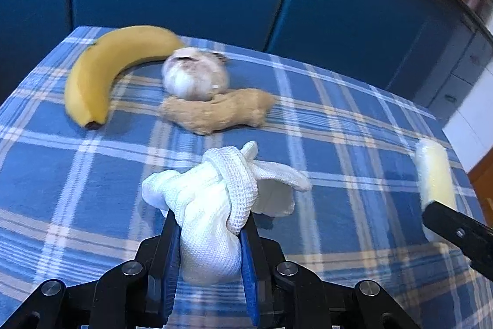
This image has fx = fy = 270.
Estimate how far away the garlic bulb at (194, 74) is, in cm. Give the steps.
Physical size ≈ 5.5 cm
Endpoints: (161, 74), (229, 74)
Size in pixels = 229 − 161 = 68 px
Distance = focal length × physical size ÷ size in pixels = 270 × 5.5 ÷ 68 = 21.8 cm
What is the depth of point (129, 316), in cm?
5.9
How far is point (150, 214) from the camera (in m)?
0.150
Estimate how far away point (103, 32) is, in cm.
28.4
